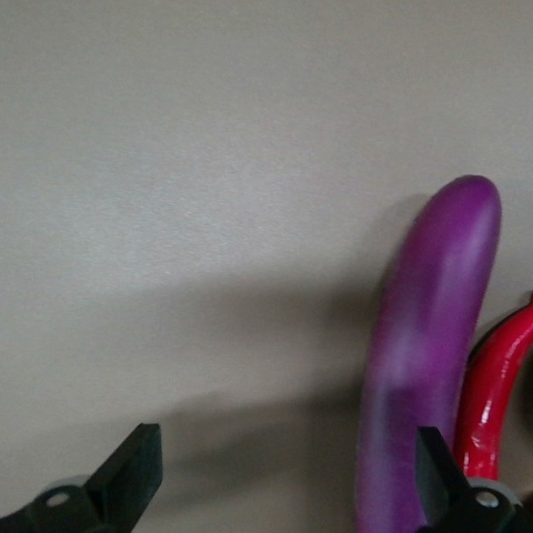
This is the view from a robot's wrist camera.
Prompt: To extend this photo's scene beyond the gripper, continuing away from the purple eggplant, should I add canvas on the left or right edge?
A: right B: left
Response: B

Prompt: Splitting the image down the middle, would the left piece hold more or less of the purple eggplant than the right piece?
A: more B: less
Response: B

